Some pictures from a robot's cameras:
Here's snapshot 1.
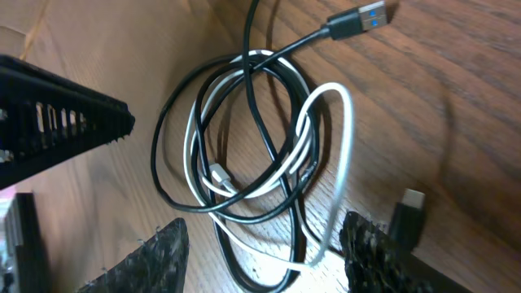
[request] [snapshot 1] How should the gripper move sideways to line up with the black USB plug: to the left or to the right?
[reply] right
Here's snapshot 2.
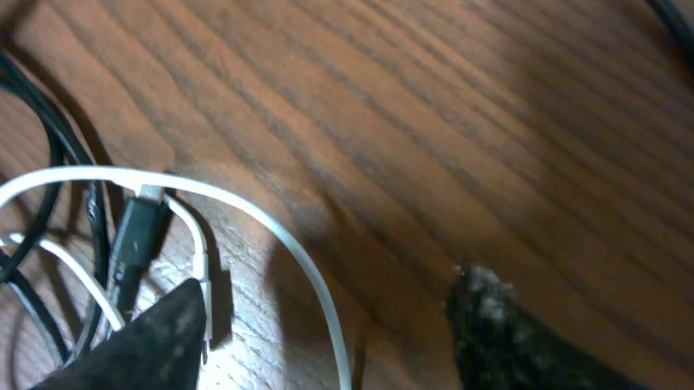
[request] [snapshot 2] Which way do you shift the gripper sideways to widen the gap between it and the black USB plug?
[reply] right
